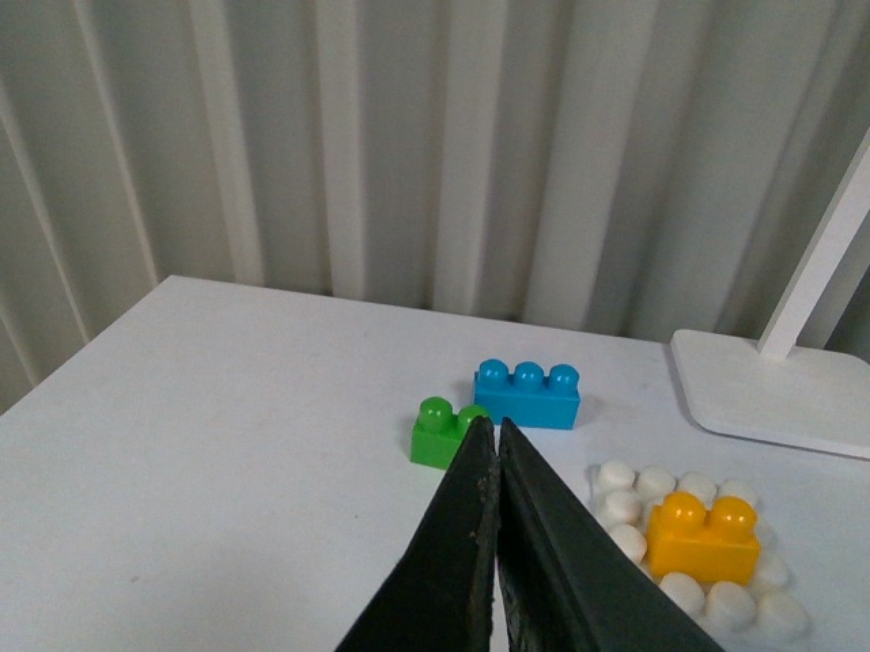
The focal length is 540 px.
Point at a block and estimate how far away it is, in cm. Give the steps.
Position in the image: (703, 537)
Opposite edges: (699, 581), (706, 507)
Size in the image = √((706 − 699)² + (581 − 507)²) = 74 px
Real size ≈ 5.0 cm
Depth = focal length × real size / size in the image = 540 × 5.0 / 74 = 36.5 cm
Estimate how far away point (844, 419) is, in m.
0.52
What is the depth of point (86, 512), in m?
0.41
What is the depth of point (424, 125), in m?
0.62
